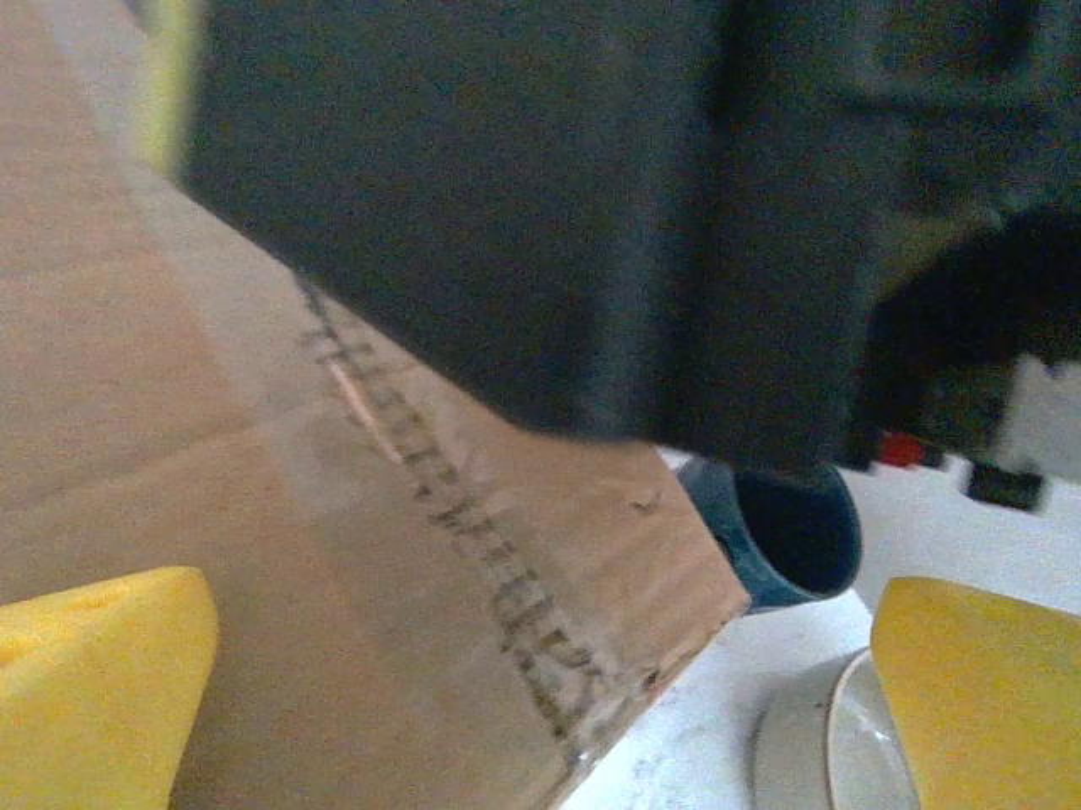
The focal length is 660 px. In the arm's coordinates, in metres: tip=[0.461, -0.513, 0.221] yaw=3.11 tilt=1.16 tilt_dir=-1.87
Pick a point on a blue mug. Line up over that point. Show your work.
Blue mug: pixel (789, 535)
Going straight down, the gripper lands at: (451, 648)
Gap right in the image ≈ 0.239 m
Gap up in the image ≈ 0.107 m
Image right, in the arm's axes = (cos(yaw), sin(yaw)) = (cos(3.11), sin(3.11)) = (-1.000, 0.032)
Image up, in the arm's axes = (-sin(yaw), cos(yaw)) = (-0.032, -1.000)
Move = gap right * image right + gap up * image up = 0.239 * (-1.000, 0.032) + 0.107 * (-0.032, -1.000) = (-0.242, -0.099) m
Goal = tip + move = (0.461, -0.513) + (-0.242, -0.099) = (0.219, -0.612) m
Distance to move = sqrt((-0.242)^2 + (-0.099)^2) = 0.261 m
Already lined up (within 0.02 m)? 0.261 >= 0.02, so no
